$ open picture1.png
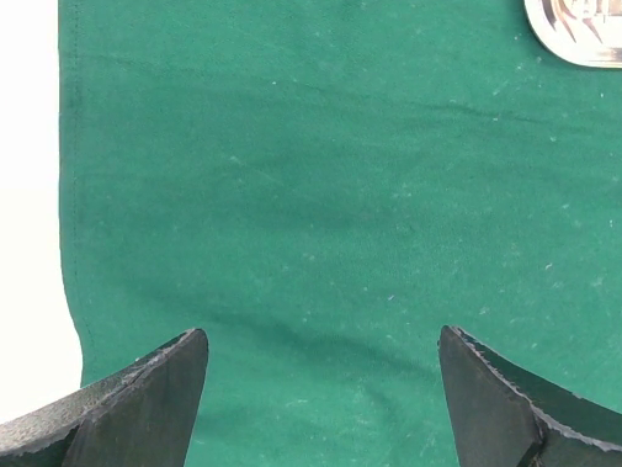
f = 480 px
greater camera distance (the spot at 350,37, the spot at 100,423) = spot at 350,37
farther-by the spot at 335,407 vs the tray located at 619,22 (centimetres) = 6
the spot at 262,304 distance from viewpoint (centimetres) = 25
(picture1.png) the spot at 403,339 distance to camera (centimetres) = 25
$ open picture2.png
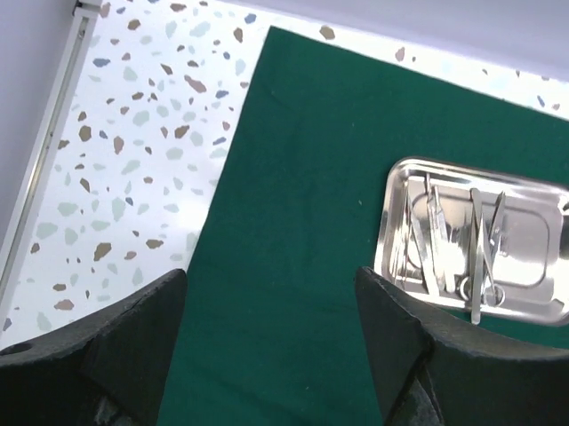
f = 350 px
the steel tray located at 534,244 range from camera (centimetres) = 41
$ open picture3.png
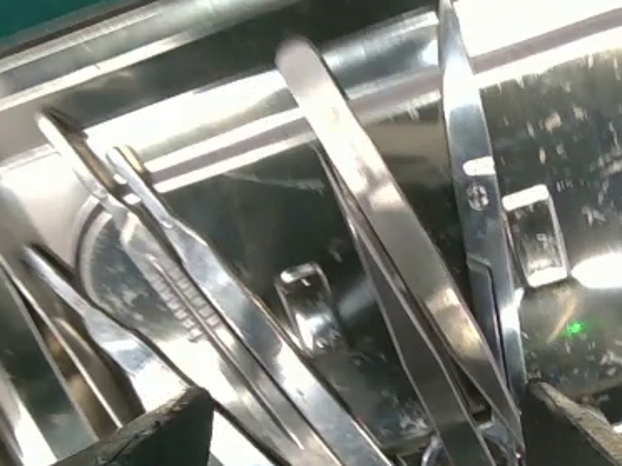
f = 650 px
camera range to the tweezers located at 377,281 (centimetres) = 17
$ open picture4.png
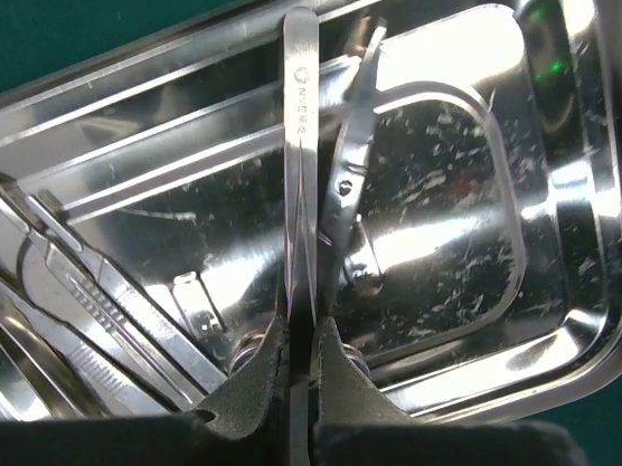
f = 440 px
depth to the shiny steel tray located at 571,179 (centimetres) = 14
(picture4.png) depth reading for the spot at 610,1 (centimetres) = 13
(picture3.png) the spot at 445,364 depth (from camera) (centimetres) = 17
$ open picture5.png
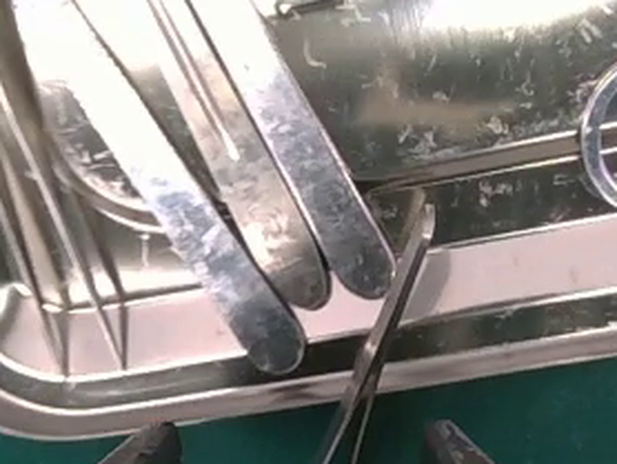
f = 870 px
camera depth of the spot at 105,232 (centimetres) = 17
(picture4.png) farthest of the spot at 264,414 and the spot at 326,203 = spot at 326,203
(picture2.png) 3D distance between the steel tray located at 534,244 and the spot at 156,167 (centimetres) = 45
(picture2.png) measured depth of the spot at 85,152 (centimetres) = 40
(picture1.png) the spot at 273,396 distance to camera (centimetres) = 26
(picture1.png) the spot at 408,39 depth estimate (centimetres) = 22
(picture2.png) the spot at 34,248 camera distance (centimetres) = 38
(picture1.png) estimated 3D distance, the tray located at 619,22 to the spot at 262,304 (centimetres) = 22
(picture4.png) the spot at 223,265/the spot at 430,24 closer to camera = spot at 430,24
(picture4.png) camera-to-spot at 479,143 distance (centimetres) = 14
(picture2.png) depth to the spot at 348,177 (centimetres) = 41
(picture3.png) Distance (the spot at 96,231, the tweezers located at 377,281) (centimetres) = 7
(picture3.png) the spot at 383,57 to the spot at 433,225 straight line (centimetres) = 4
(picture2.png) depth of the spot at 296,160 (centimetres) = 41
